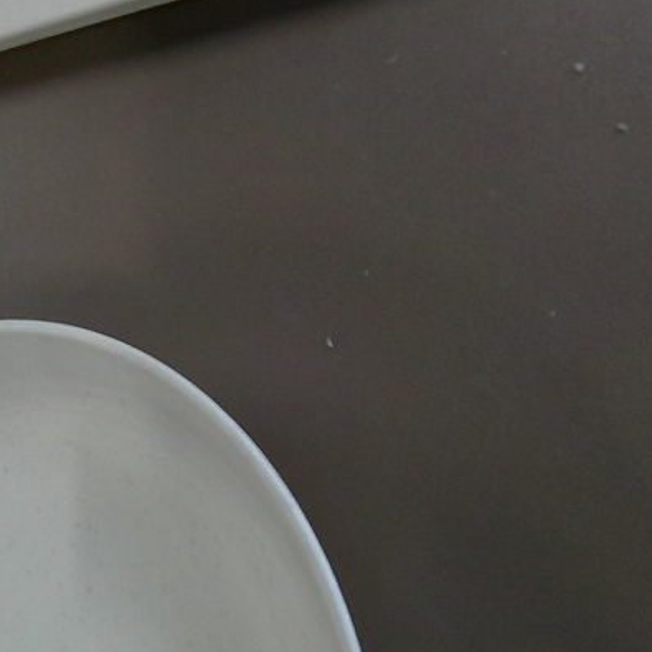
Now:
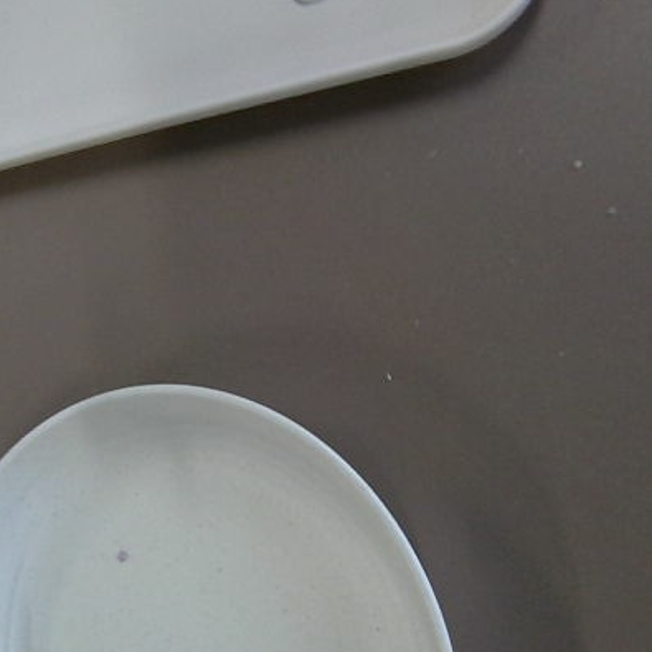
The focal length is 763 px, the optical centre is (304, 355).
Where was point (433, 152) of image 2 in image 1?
[394, 53]
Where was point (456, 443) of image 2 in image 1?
[406, 428]
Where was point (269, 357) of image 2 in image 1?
[179, 312]
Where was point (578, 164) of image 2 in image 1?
[579, 67]
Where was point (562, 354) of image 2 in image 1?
[549, 314]
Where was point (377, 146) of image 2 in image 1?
[324, 45]
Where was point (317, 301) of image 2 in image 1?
[241, 241]
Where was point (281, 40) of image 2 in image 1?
out of view
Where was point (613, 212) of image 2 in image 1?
[623, 128]
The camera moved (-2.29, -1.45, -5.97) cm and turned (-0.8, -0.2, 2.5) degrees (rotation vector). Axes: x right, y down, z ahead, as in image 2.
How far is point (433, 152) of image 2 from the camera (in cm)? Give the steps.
In image 1: (394, 53)
Lens distortion: small
With the camera's turn undone = (394, 53) rotated by (0.8, 0.2, -2.5) degrees = (384, 37)
Parallax in y = 37 - 152 = -115 px
Pixels from centre = 37 - 355 = -318 px
Depth = (focal length * move down - pixels from centre * move ahead) / parallax = (763 * (-1.45) - (-318) * (-5.97)) / (-115) = (-1106.35 - 1898.46) / (-115) = -3004.81 / (-115) = 26.1 cm
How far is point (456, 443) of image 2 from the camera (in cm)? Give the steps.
In image 1: (406, 428)
Lens distortion: small
With the camera's turn undone = (406, 428) rotated by (0.8, 0.2, -2.5) degrees = (411, 413)
Parallax in x = 411 - 456 = -45 px
Pixels from centre = 411 - 304 = 107 px
Depth = (focal length * move right - pixels from centre * move ahead) / parallax = (763 * (-2.29) - 107 * (-5.97)) / (-45) = (-1747.27 - (-638.79)) / (-45) = -1108.48 / (-45) = 24.6 cm
